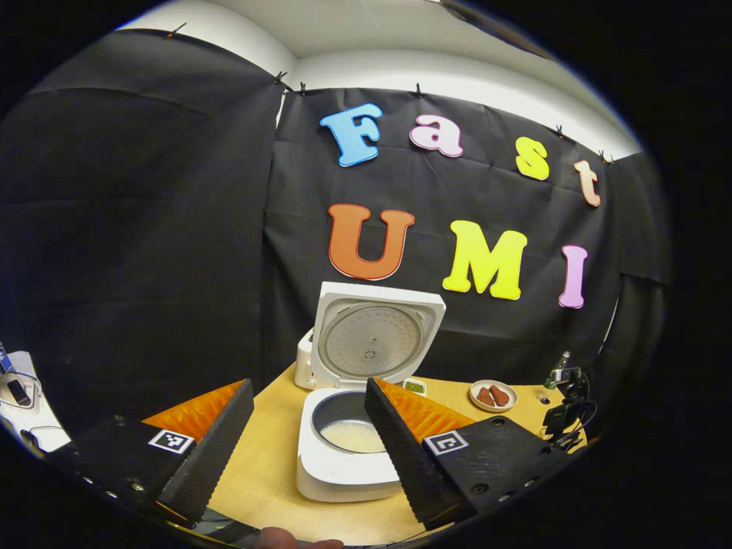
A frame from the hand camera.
**Question:** What is the depth value of point [319, 268]?
1. 11 inches 2. 19 inches 3. 6 inches 4. 34 inches
**Answer:** 4. 34 inches

**Question:** What is the depth value of point [166, 210]?
1. 34 inches 2. 19 inches 3. 10 inches
**Answer:** 2. 19 inches

**Question:** What is the depth value of point [252, 447]?
1. 13 inches 2. 24 inches
**Answer:** 1. 13 inches

**Question:** What is the depth value of point [413, 270]?
1. 75 inches 2. 15 inches 3. 34 inches
**Answer:** 3. 34 inches

**Question:** What is the depth value of point [162, 420]? Report lengths in inches. No need to be exact.
**Answer:** 2 inches

